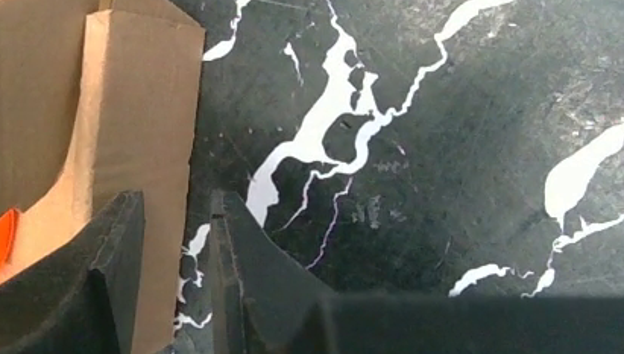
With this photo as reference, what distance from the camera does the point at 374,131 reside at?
17.1cm

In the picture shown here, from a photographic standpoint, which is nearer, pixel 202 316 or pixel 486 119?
pixel 486 119

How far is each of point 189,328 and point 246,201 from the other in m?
0.042

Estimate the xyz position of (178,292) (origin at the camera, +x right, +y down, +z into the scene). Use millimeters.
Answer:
(-39, 33, 189)

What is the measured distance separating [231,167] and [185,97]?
0.077 feet

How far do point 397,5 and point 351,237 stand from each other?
0.060 metres

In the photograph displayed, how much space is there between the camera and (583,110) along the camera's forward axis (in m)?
0.160

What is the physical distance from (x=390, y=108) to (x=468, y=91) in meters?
0.019

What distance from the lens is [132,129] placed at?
146 millimetres

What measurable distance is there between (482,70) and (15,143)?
108 mm

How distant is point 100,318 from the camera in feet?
0.342

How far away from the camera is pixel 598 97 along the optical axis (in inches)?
6.25

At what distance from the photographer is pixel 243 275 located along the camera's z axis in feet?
0.309

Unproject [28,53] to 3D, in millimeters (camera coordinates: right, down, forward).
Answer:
(-51, -22, 110)

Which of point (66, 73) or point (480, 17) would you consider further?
point (480, 17)

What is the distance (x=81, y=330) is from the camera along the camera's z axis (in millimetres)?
88

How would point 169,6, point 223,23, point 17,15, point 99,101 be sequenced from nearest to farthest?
point 17,15
point 99,101
point 169,6
point 223,23

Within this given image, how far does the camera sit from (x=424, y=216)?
17.1 centimetres

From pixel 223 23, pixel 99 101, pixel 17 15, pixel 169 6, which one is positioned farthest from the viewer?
pixel 223 23

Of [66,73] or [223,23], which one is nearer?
[66,73]

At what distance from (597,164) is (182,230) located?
0.105 metres

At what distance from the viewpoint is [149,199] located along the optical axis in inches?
6.31

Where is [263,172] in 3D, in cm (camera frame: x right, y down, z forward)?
(-1.4, -0.1, 17.9)
